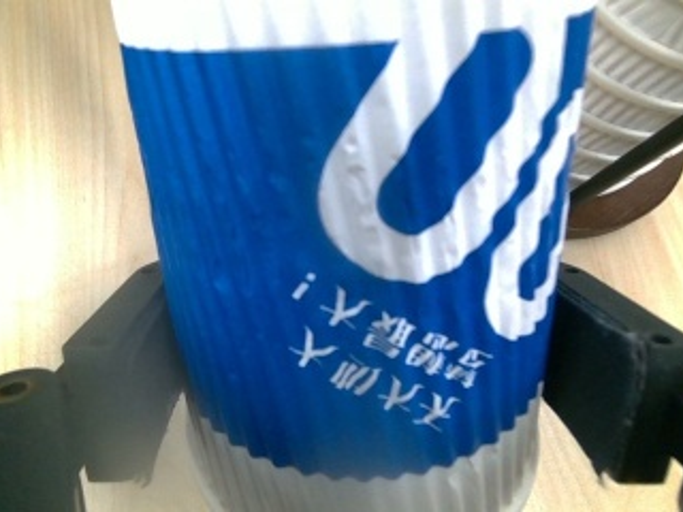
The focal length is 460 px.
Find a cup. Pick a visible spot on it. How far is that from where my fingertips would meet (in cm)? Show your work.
Where the fingertips would meet: at (346, 290), depth ≈ 11.2 cm
Cup: at (357, 124), depth ≈ 4.6 cm
Ahead = object depth - fingertip depth = 4.6 - 11.2 = -6.6 cm
Right of the fingertips ≈ -0.4 cm
Down from the fingertips ≈ -2.1 cm
Straight-line distance = √(ahead² + right² + down²) = √((-6.6)² + (-0.4)² + (-2.1)²) = 6.9 cm
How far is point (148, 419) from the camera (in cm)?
7.2
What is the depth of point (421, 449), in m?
0.064
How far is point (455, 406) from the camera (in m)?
0.063
